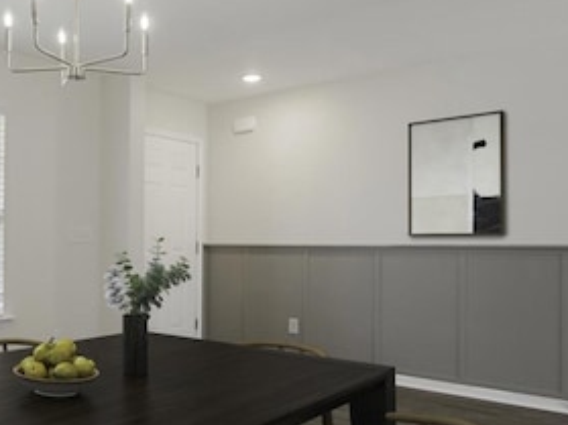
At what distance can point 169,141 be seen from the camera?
583 cm

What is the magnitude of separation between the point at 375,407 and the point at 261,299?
3.68 m

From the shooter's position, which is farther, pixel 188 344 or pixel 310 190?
pixel 310 190

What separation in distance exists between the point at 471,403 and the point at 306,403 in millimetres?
3295

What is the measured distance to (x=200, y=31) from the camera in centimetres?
410

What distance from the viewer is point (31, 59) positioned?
4266 mm

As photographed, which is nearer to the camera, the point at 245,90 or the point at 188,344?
the point at 188,344

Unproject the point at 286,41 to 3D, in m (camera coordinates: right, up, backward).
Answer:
(-0.02, 1.21, -4.49)

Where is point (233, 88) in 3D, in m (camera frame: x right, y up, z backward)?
(-0.50, 1.15, -5.76)

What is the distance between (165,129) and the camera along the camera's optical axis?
576cm

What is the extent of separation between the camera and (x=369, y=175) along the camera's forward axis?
5505mm

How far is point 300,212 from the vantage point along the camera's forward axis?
19.1 ft

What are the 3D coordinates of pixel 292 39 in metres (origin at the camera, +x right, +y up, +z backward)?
(0.02, 1.21, -4.45)

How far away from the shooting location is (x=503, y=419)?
441 centimetres

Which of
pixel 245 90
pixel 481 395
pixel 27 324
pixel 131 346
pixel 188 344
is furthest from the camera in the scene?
pixel 245 90

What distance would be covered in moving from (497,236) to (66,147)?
3.32 meters

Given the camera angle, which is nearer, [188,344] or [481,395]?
[188,344]

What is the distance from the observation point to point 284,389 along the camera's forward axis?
2014mm

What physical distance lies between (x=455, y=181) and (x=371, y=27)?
147 centimetres

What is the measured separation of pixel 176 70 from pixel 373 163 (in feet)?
6.06

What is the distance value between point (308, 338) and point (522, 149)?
228 cm

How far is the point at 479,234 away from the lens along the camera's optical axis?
198 inches

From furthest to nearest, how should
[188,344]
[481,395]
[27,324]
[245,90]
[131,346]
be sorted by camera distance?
[245,90] → [481,395] → [27,324] → [188,344] → [131,346]
